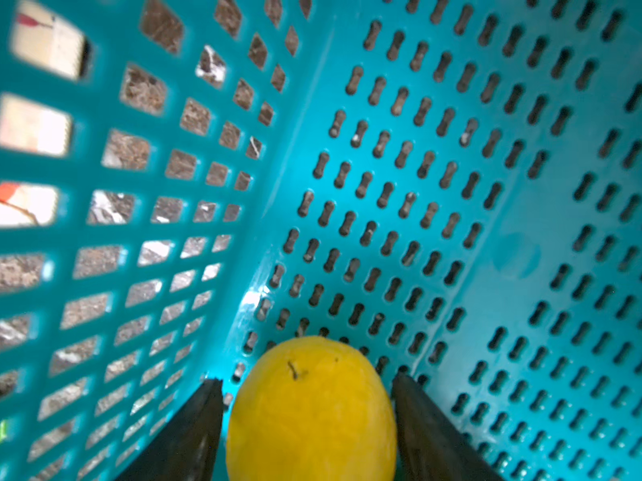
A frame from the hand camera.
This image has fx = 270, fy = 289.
> Give me the depth of the spot at pixel (545, 116). Roughly is fine.
About 98 mm.
> closer one? the spot at pixel (303, 302) / the spot at pixel (71, 176)
The spot at pixel (71, 176).
> Please report the distance between the lens and the spot at pixel (552, 66). Roughly is fine.
About 96 mm.
> Based on this photo, what's the distance between the spot at pixel (552, 66) and the spot at pixel (387, 55)? Roughly is fine.
About 56 mm.
> Camera-wise, the spot at pixel (387, 55) or the spot at pixel (435, 411), which is closer?
The spot at pixel (435, 411).
> Estimate how far from the lens the spot at pixel (554, 221) is. Roughly is fine.
About 104 mm.
> So how far is the spot at pixel (303, 302) from the spot at pixel (545, 116)? Roughly is fine.
About 109 mm.
> The spot at pixel (554, 221) from the spot at pixel (71, 176), distance? Roughly is fine.
About 140 mm.
